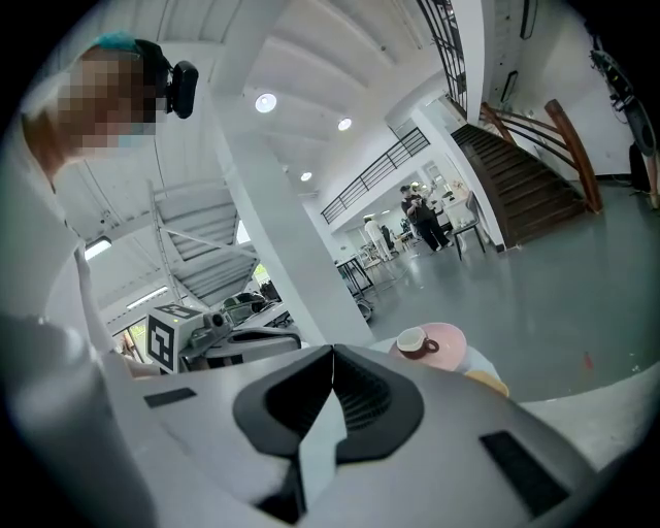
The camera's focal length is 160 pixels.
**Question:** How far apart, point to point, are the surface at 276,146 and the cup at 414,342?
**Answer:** Roughly 5.82 m.

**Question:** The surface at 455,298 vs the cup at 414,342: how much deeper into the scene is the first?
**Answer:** 0.89 m behind.

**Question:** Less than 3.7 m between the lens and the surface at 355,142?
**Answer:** no

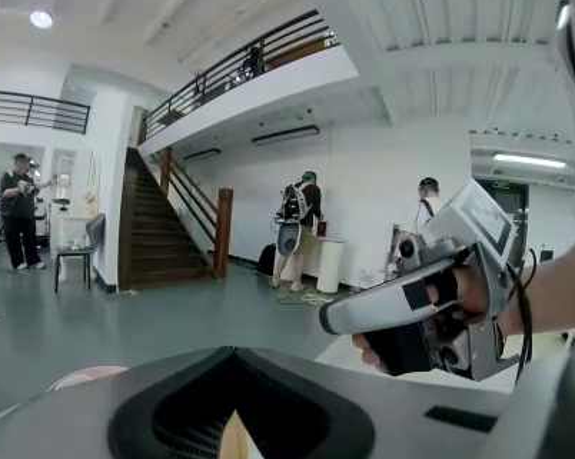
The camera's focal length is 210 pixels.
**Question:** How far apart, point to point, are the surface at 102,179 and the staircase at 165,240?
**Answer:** Roughly 1.24 m.

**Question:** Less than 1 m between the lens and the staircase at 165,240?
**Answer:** no

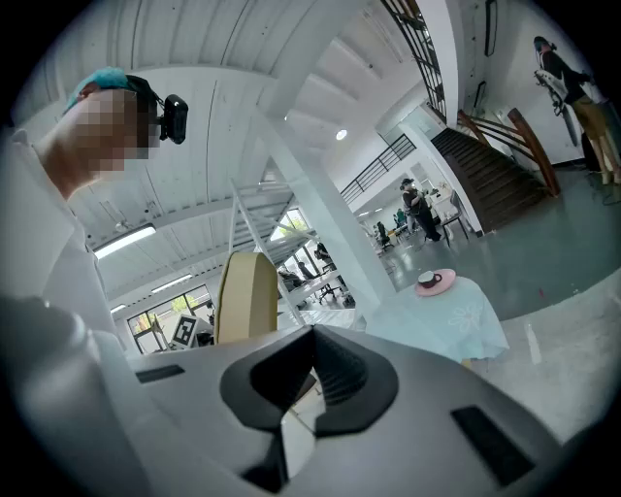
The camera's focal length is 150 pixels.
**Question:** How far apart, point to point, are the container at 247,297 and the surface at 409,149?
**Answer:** Roughly 6.79 m.

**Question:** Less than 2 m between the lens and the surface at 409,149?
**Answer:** no

